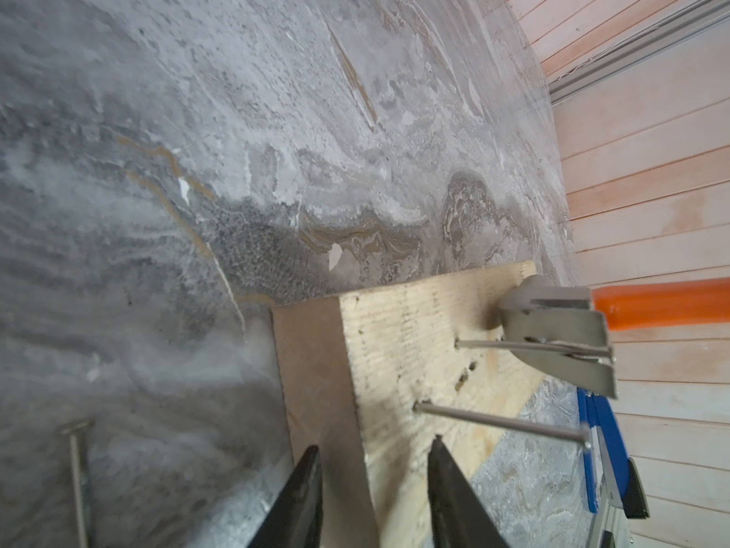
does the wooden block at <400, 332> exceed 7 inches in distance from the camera no
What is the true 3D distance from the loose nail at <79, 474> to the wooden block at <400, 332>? around 3.4 inches
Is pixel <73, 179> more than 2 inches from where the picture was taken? yes
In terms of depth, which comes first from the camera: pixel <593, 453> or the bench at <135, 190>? the bench at <135, 190>
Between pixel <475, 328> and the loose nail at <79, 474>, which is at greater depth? pixel <475, 328>
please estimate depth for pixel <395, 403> around 3.7 inches
